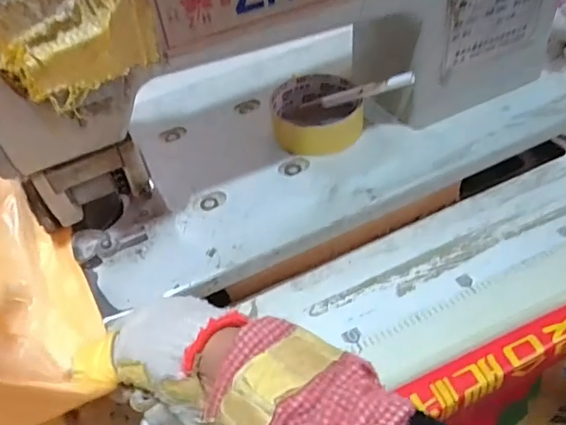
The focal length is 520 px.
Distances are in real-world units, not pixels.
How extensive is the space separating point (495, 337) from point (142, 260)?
0.260 metres

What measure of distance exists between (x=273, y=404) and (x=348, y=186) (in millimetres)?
206

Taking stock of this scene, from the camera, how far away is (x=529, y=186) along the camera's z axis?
0.468 meters

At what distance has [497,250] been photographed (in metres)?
0.422

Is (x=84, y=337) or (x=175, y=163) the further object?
(x=175, y=163)

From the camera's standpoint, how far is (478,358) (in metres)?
0.355

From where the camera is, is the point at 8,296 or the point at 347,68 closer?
the point at 8,296

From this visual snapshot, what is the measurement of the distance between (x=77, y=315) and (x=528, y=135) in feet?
1.243

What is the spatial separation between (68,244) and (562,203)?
411 millimetres

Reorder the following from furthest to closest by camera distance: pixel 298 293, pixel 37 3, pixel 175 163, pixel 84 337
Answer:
1. pixel 175 163
2. pixel 298 293
3. pixel 84 337
4. pixel 37 3

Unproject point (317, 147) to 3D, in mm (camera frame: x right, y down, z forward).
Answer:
(29, -56, 442)

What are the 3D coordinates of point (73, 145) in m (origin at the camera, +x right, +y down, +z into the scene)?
(-0.131, -0.042, 0.323)

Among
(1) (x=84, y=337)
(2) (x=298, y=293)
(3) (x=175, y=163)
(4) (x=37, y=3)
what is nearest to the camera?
(4) (x=37, y=3)

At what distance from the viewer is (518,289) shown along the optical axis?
15.44 inches

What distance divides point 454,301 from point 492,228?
0.278 feet

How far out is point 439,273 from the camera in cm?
41.0

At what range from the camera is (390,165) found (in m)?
0.419

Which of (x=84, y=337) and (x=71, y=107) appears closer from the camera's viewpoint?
(x=71, y=107)

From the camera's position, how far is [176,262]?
0.376 m

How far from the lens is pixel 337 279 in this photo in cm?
41.6

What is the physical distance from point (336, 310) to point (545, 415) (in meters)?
0.484

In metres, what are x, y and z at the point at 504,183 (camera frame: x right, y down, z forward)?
(0.202, -0.026, 0.471)

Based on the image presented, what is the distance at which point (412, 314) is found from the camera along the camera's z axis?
387mm
